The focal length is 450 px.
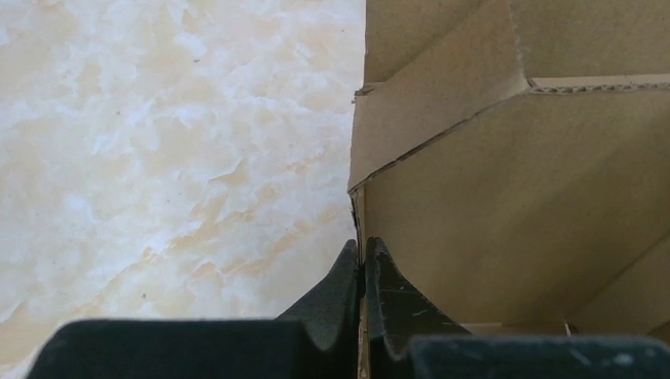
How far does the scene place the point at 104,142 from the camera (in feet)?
0.981

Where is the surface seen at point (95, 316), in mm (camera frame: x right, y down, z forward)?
(-137, 73, 263)

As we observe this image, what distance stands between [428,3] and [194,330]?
83mm

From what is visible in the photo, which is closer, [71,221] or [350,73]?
[71,221]

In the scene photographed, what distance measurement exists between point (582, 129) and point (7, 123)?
0.333 metres

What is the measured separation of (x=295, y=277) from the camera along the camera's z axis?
277 mm

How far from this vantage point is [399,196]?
0.145 metres

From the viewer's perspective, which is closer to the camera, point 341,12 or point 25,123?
point 25,123

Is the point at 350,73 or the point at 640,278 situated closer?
the point at 640,278

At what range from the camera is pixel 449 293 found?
220 mm

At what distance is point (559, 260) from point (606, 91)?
4.19 inches

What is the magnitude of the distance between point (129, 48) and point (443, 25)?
290 mm

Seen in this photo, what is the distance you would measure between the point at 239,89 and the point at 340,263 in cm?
23.0

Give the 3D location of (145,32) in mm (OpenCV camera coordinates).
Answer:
(-135, -113, 329)

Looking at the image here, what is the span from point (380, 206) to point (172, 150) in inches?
7.77

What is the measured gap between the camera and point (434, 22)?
96mm

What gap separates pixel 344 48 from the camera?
337 millimetres

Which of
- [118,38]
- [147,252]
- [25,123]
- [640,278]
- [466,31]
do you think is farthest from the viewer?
[118,38]

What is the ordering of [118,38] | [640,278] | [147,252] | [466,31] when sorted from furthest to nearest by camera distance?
[118,38] > [147,252] > [640,278] > [466,31]

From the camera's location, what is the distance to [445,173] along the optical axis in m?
0.139

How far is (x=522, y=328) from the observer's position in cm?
26.3

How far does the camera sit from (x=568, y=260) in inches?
7.63

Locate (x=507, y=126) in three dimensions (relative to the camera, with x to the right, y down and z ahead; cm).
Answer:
(4.9, -1.8, 12.3)
